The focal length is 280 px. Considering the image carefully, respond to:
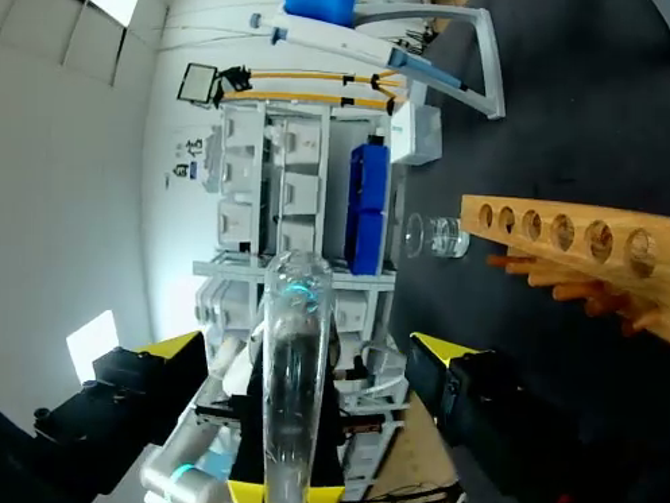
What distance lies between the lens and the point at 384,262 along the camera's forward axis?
7.339ft

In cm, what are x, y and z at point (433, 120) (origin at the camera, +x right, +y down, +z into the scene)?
(18.8, -23.8, 46.6)

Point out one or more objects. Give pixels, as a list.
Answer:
- rack [599, 258]
- small glass beaker [437, 235]
- tube [293, 379]

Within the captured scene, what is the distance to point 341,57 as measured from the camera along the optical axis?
2044 mm

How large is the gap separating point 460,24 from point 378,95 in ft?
6.588

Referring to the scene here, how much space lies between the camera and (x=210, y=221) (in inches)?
90.56

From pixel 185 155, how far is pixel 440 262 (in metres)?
2.403

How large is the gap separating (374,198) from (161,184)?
1899 millimetres

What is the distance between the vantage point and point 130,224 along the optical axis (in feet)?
6.893

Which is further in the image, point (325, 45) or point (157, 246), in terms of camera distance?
point (157, 246)

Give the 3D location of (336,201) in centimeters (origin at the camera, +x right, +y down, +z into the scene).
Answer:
(1.3, -41.4, 234.2)

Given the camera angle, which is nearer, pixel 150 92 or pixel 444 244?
pixel 444 244

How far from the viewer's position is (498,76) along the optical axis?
267mm

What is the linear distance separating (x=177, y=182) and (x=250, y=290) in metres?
1.239

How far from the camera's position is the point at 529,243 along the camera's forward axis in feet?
0.532

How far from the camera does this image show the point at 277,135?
1532mm

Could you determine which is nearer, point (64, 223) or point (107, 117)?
point (64, 223)

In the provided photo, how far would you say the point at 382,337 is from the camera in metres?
2.270
